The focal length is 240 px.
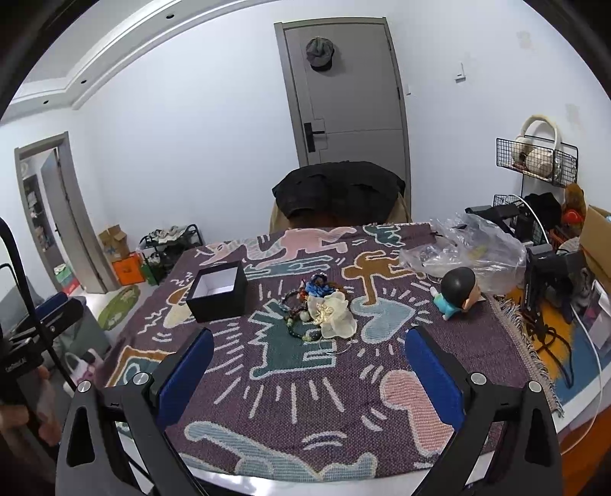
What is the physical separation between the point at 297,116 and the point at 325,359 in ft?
5.66

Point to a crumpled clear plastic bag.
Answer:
[474,248]

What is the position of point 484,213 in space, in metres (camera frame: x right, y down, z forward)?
(0.379, -0.106, 0.399)

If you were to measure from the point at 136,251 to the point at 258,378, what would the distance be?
8.182 feet

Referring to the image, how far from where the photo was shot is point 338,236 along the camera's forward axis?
0.65 metres

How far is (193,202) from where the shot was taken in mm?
1873

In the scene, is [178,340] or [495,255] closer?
[495,255]

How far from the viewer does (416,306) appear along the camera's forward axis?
37.5 cm

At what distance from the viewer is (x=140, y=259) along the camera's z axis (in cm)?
207.5

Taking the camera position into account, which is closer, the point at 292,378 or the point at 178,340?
the point at 292,378

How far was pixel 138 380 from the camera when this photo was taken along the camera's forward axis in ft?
0.20

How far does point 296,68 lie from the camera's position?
130.8cm

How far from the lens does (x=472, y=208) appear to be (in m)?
0.45

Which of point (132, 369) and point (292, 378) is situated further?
point (132, 369)

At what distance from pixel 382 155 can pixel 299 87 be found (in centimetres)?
83.9

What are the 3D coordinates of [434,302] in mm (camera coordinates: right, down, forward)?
(218, 69, 366)

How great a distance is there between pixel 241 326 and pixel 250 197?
1645 millimetres

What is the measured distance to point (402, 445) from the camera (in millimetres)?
188
